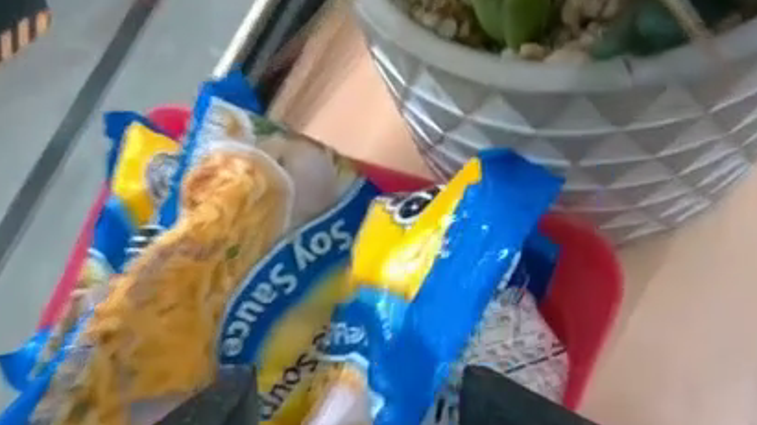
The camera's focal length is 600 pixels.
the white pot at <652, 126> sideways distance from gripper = 6 centimetres right.
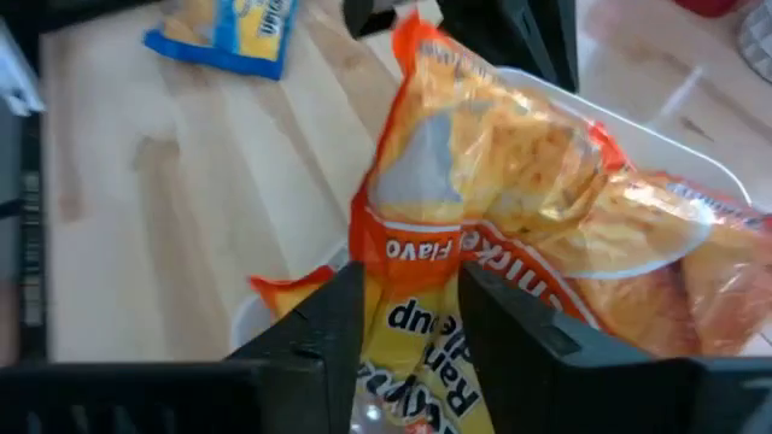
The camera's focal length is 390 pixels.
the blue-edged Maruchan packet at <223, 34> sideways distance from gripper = 14 centimetres left.
